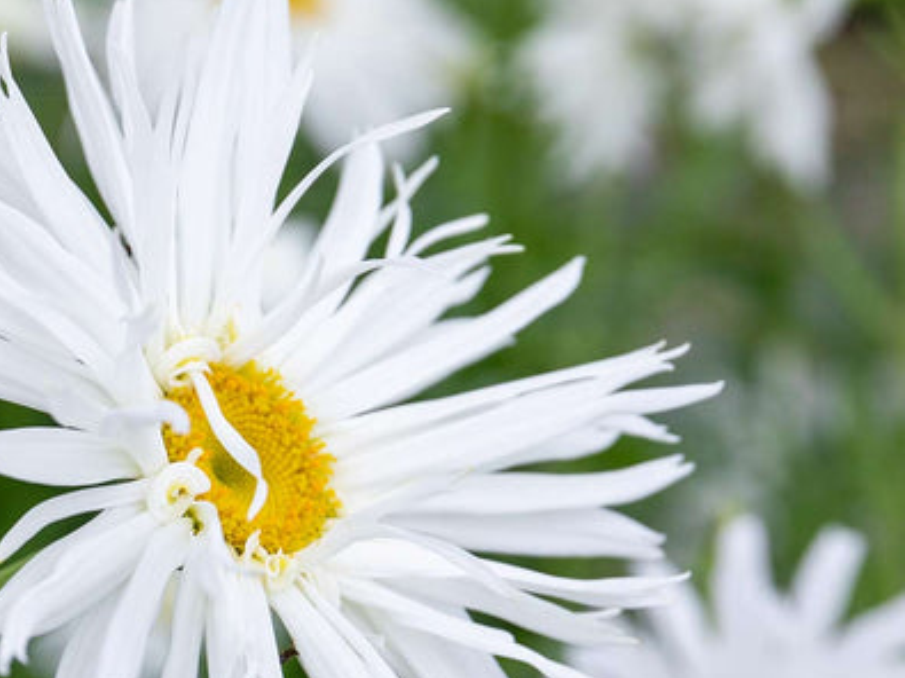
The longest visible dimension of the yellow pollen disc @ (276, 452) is 21 millimeters.
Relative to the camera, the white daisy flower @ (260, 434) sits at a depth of 333 millimeters.
